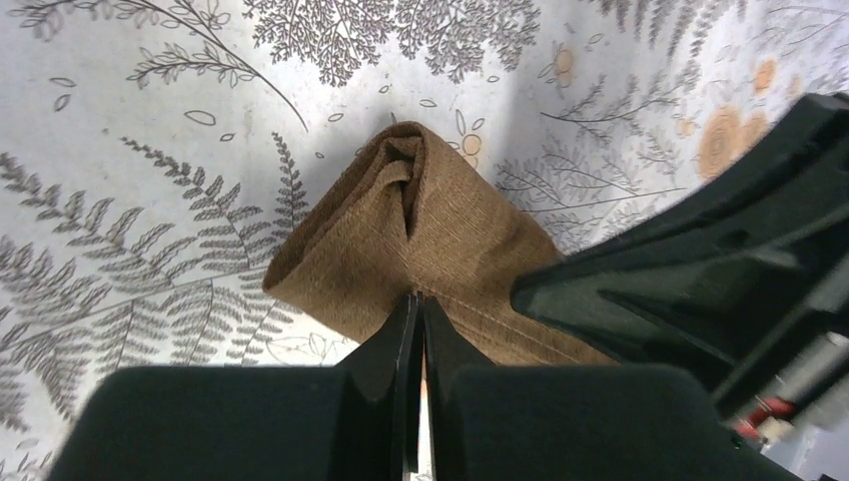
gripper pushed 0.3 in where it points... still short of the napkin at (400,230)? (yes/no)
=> yes
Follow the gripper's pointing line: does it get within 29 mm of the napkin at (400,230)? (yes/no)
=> yes
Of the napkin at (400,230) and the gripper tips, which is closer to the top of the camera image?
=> the napkin at (400,230)
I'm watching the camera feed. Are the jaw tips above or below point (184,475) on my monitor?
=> above
